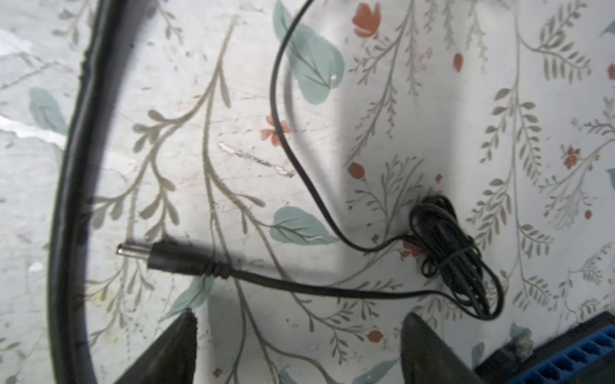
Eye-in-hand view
### Point [432, 303] and point [336, 5]: which is further from the camera?
Probably point [432, 303].

### How far from the camera would you say point [196, 301] is? Use metres.
The camera is 0.108 metres from point [196, 301].

### In this image, which is closer: point [442, 260] or point [481, 233]?
It's point [442, 260].

### Relative to point [60, 196], how far back does point [407, 35] sit? Use metres.
Roughly 0.028 metres.

### Find the real distance, not the image one, between point [432, 303] and point [442, 260]. Use metres.
About 0.035 metres apart.

